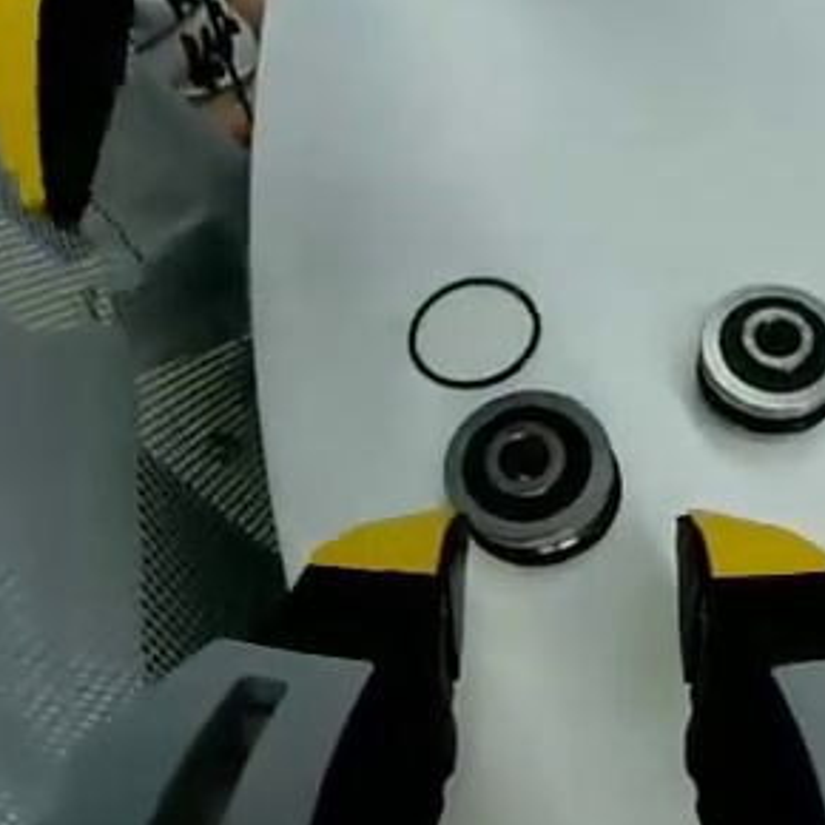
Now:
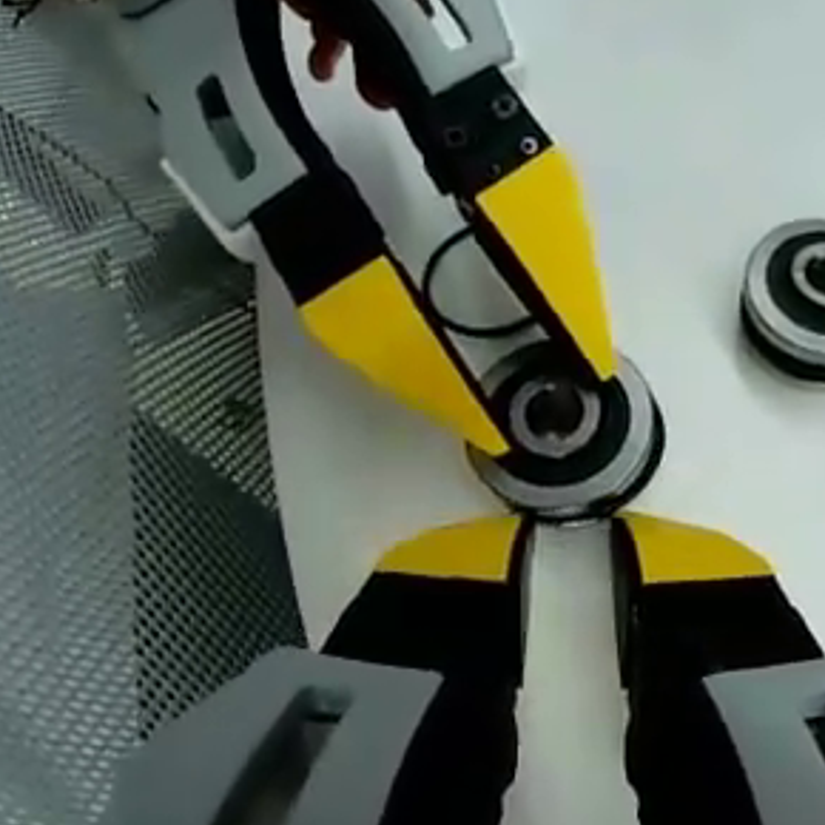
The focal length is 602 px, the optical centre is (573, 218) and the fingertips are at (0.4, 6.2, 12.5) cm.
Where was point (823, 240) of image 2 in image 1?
[772, 305]
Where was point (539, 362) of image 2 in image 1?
[512, 411]
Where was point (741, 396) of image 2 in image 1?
[696, 446]
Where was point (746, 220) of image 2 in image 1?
[705, 282]
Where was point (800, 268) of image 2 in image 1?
[750, 332]
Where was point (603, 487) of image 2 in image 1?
[564, 528]
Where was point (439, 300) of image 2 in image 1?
[424, 352]
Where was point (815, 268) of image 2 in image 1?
[763, 332]
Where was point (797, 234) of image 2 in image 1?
[749, 300]
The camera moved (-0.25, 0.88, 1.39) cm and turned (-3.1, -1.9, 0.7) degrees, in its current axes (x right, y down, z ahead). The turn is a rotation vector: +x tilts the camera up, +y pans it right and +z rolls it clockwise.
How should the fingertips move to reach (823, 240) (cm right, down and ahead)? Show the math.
Match in image 1: (772, 305)
Lens distortion: too large to triangulate
Depth by eye: about 14.5 cm
Right of the camera: about 6.4 cm
Down from the camera: about 0.6 cm
From the fingertips = (right, down, depth) - fingertips = (6.4, 0.6, 14.5) - (0.4, 6.2, 12.5) = (6.0, -5.6, 2.0) cm
Would closing now pinch that exact spot? no
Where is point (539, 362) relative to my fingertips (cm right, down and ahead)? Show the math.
Match in image 1: (512, 411)
Lens distortion: too large to triangulate
Depth by eye: about 13.2 cm
Right of the camera = (x - centre x) * depth / focal length = (539 - 573) * 13.2 / 602 = -0.7 cm
Down from the camera = (y - centre y) * depth / focal length = (362 - 218) * 13.2 / 602 = 3.2 cm
From the fingertips = (right, down, depth) - fingertips = (-0.7, 3.2, 13.2) - (0.4, 6.2, 12.5) = (-1.1, -3.0, 0.7) cm
Would closing now pinch that exact spot? no
